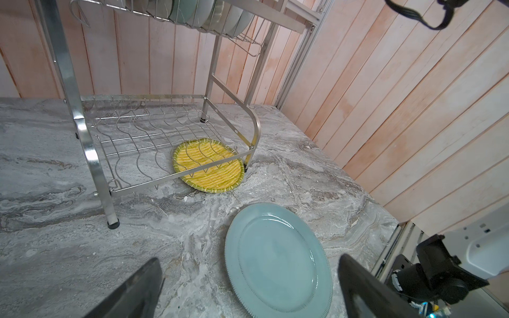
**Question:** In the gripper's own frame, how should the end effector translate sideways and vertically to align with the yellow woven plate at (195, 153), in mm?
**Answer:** 134 millimetres left, then 95 millimetres down.

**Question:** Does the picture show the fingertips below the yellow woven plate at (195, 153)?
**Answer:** Yes.

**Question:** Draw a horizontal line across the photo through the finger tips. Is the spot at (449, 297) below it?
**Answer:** Yes.

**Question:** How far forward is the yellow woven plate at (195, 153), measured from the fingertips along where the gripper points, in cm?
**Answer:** About 36.3 centimetres.

